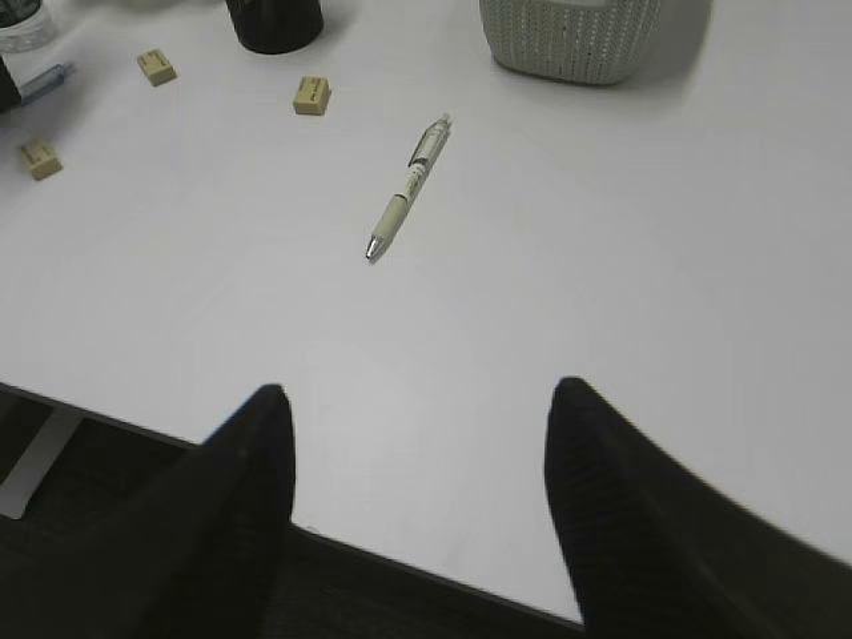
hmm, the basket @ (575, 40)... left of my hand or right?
Confirmed: right.
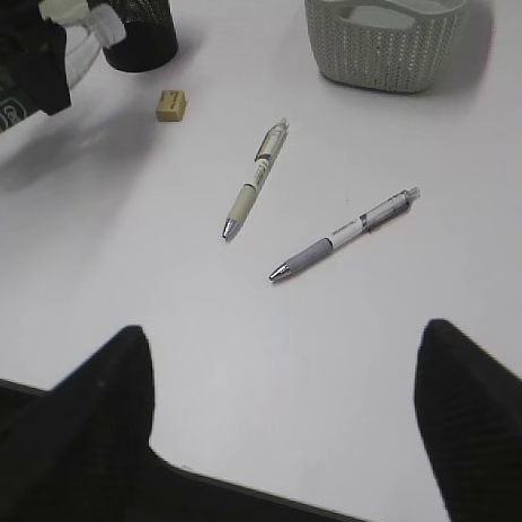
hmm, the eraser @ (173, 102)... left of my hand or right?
Confirmed: left.
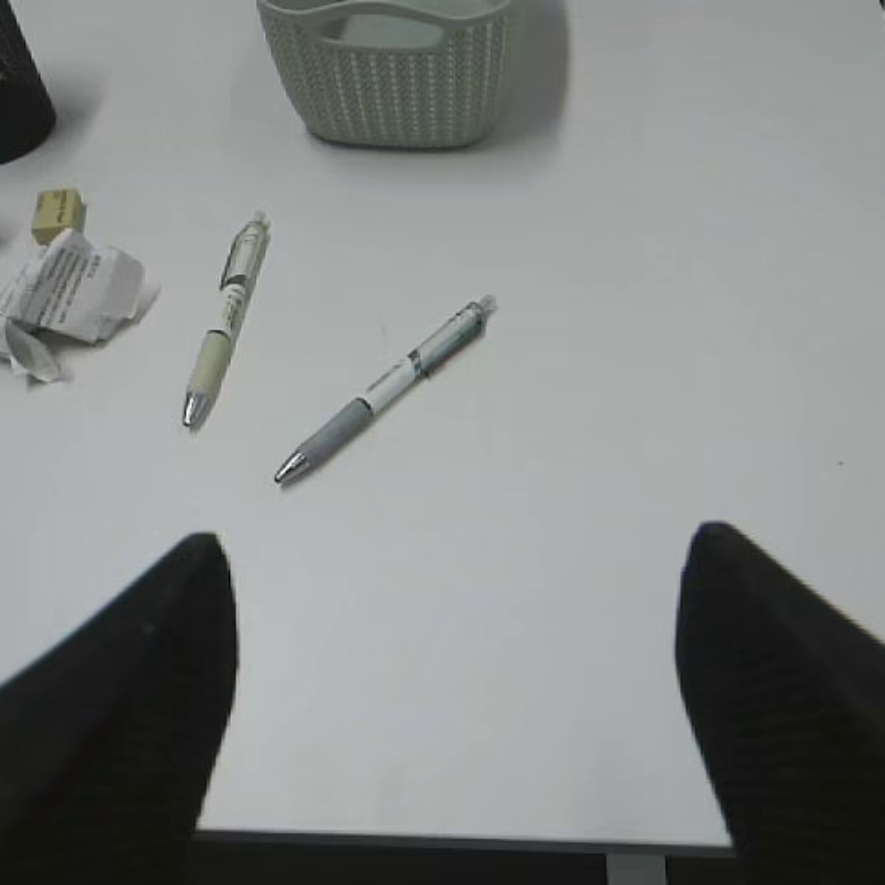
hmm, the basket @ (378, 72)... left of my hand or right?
Confirmed: left.
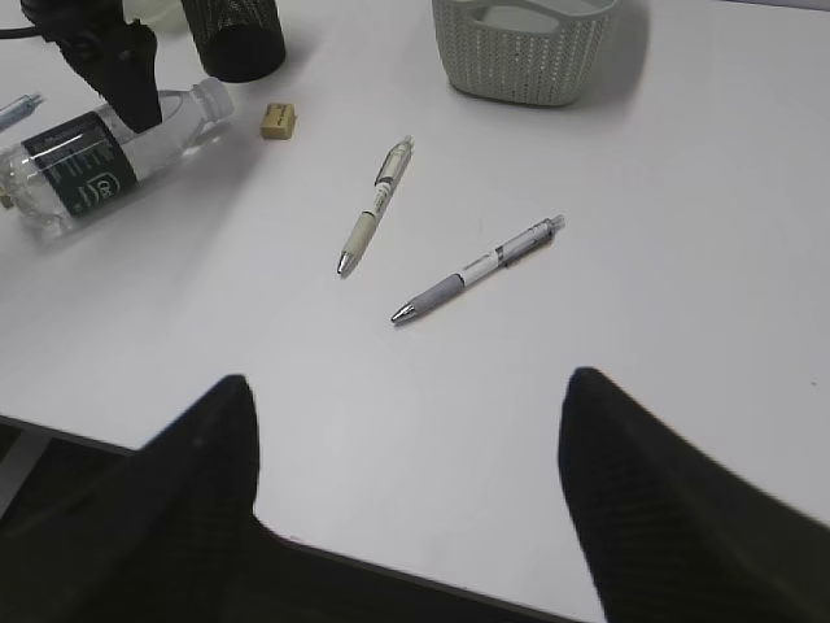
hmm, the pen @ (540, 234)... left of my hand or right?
Confirmed: right.
